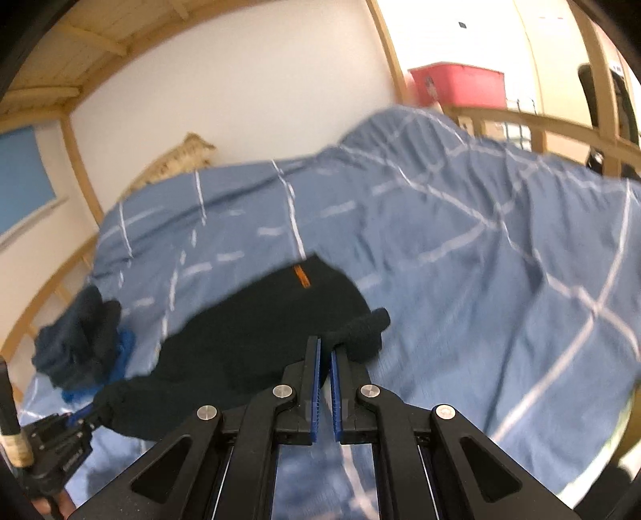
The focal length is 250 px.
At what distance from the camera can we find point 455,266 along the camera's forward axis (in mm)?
312

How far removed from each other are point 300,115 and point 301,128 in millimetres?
68

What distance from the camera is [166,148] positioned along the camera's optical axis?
3.137ft

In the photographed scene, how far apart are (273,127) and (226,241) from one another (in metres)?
0.81

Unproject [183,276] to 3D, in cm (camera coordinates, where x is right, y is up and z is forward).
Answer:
(-31.4, -0.2, 49.1)

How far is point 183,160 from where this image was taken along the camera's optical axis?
2.524 ft

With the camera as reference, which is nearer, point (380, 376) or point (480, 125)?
point (380, 376)

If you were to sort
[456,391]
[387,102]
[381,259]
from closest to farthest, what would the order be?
[456,391]
[381,259]
[387,102]

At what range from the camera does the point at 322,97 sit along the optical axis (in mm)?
1008

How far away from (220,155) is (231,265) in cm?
86.8

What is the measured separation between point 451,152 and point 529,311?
0.61 m

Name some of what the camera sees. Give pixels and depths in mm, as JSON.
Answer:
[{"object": "pants", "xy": [257, 332], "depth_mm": 319}]

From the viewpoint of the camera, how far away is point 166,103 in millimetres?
829

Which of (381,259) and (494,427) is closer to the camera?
(494,427)

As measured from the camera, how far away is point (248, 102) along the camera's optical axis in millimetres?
949

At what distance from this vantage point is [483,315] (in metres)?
0.23

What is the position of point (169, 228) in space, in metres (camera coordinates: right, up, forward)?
(-0.554, 0.171, 0.754)

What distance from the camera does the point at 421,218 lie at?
439 mm
